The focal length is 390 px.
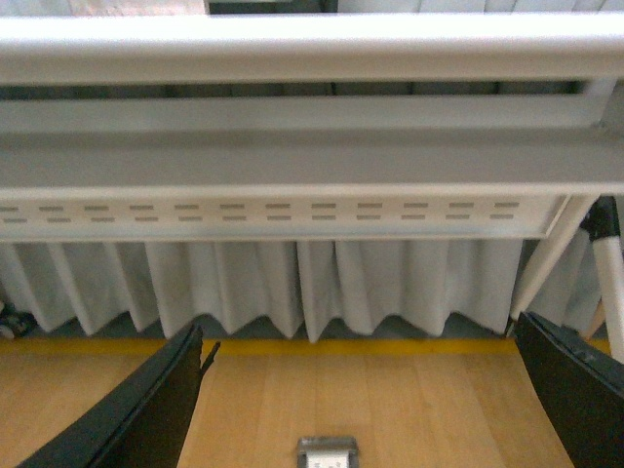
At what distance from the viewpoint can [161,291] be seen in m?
0.863

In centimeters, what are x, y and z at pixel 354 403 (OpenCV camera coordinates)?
(8.4, 33.1, 77.9)

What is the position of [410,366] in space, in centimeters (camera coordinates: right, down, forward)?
(21.7, 28.1, 85.5)

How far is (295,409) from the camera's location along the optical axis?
2.521 ft

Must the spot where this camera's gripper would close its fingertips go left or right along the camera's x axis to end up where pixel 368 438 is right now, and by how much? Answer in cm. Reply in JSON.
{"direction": "right", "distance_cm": 9.4}

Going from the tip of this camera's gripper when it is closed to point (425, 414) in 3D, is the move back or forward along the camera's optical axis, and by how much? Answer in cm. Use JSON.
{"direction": "forward", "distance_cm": 65.3}

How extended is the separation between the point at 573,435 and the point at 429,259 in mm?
788

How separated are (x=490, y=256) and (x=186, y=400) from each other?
2.762 ft

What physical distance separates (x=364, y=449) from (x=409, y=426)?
10.5cm

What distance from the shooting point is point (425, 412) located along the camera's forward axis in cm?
75.8

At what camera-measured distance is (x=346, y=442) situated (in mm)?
648

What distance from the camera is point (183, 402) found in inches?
3.42

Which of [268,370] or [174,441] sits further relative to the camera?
[268,370]

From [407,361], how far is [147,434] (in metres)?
0.862

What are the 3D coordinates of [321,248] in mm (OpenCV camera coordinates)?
(18, 20, 817)

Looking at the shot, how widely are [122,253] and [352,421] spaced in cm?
60.9

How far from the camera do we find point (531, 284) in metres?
0.763

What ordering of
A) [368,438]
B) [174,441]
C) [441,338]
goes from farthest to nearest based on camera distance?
[441,338] → [368,438] → [174,441]

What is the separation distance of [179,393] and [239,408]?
29.93 inches

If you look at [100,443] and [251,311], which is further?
[251,311]

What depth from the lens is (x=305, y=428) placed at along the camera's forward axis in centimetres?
72.8

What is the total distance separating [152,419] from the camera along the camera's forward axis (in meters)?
0.074

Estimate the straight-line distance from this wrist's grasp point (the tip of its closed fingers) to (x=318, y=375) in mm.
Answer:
787

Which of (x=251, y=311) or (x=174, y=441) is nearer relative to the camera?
(x=174, y=441)

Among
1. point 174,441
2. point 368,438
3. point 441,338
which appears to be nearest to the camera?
point 174,441

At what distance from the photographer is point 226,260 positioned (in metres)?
0.836

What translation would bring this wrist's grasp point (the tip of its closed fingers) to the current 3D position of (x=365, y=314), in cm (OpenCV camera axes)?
(11.0, 14.7, 77.0)
